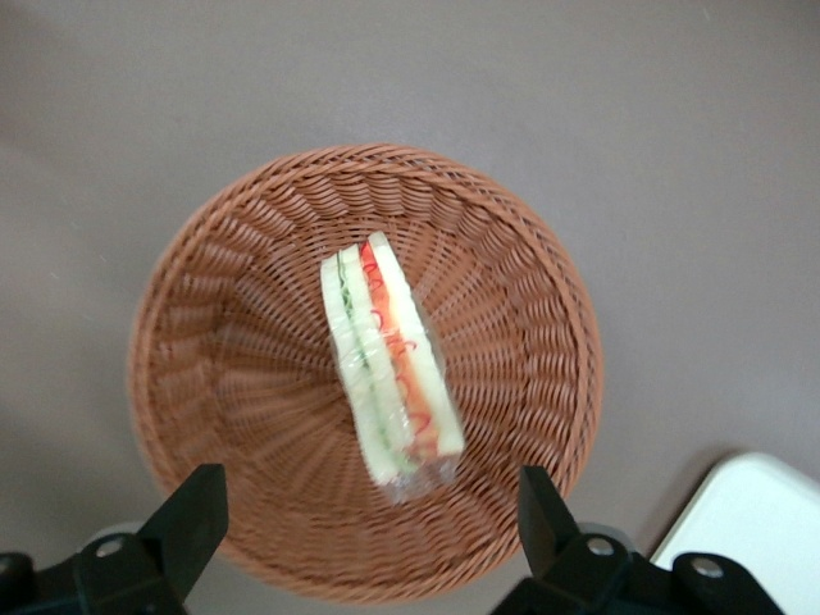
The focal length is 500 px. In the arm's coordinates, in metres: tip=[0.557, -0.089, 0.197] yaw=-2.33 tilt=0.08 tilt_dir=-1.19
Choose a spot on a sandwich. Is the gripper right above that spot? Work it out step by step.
Sandwich: pixel (385, 365)
Where the gripper would land: (382, 404)
Gap right in the image ≈ 0.001 m
Gap up in the image ≈ 0.016 m
Image right, in the arm's axes = (cos(yaw), sin(yaw)) = (cos(-2.33), sin(-2.33)) = (-0.688, -0.725)
Image up, in the arm's axes = (-sin(yaw), cos(yaw)) = (0.725, -0.688)
Move = gap right · image right + gap up · image up = 0.001 · (-0.688, -0.725) + 0.016 · (0.725, -0.688) = (0.011, -0.012) m
New position = tip + move = (0.557, -0.089) + (0.011, -0.012) = (0.568, -0.101) m
Distance to move = √(0.011² + (-0.012)²) = 0.016 m
Lined up (within 0.02 m)? 0.016 < 0.02, so yes
